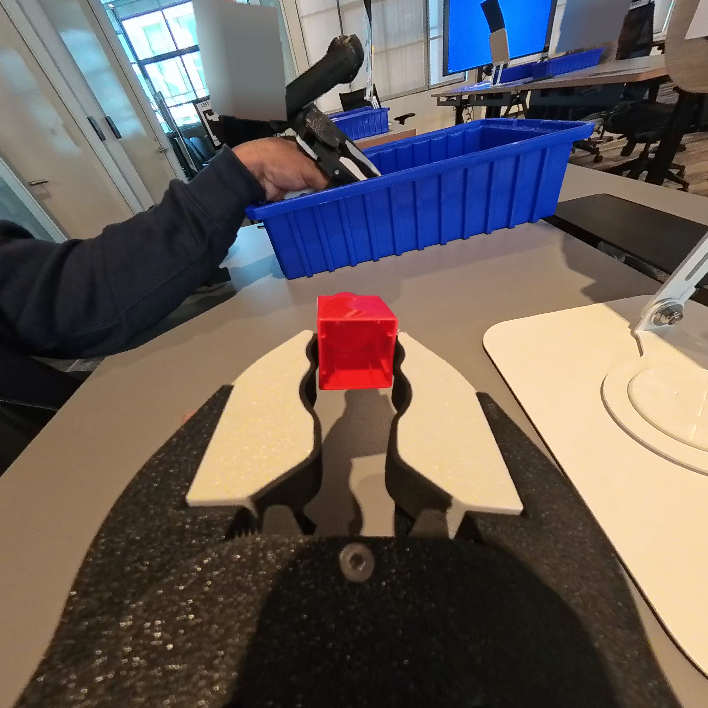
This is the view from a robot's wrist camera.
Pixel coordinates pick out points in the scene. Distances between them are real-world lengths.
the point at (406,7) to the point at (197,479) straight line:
298.4 in
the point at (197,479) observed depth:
2.6 in
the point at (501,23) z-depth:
97.5 in
